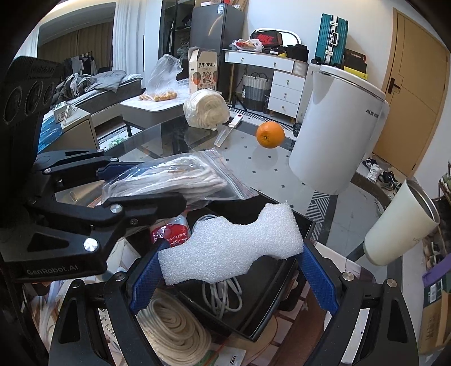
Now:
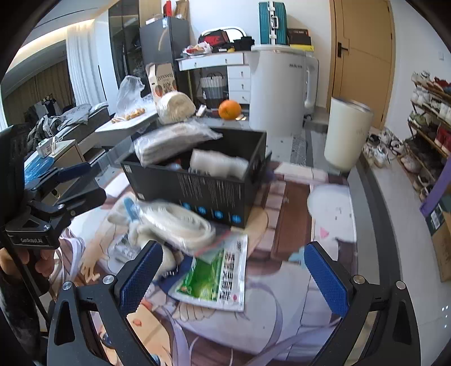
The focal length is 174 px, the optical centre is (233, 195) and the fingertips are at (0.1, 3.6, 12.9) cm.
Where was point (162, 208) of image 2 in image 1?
[149, 308]
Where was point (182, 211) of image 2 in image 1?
[176, 306]
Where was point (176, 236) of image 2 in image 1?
[163, 356]
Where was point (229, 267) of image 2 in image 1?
out of view
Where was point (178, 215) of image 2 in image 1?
[168, 316]
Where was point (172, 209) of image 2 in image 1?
[163, 303]
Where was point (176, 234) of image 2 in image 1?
[163, 354]
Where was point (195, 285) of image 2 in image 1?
out of view
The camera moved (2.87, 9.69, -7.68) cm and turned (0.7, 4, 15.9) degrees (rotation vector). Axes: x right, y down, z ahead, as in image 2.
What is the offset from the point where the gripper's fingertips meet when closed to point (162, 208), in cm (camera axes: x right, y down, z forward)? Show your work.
Same point in image 1: (149, 308)
Lens distortion: too large to triangulate
Depth by eye ≈ 18.3 cm
Right of the camera ≈ -8.1 cm
Down from the camera ≈ 1.5 cm
Offset = (right, down, depth) − fingertips = (-8.1, 1.5, 18.3) − (0.1, 3.6, 12.9) = (-8.2, -2.1, 5.4) cm
Would the fingertips close on that exact spot? no
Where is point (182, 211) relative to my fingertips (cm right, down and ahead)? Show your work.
Same point in image 1: (176, 306)
Lens distortion: too large to triangulate
Depth by eye ≈ 19.7 cm
Right of the camera ≈ -6.0 cm
Down from the camera ≈ 1.9 cm
Offset = (right, down, depth) − fingertips = (-6.0, 1.9, 19.7) − (0.1, 3.6, 12.9) = (-6.1, -1.7, 6.8) cm
Would the fingertips close on that exact spot? no
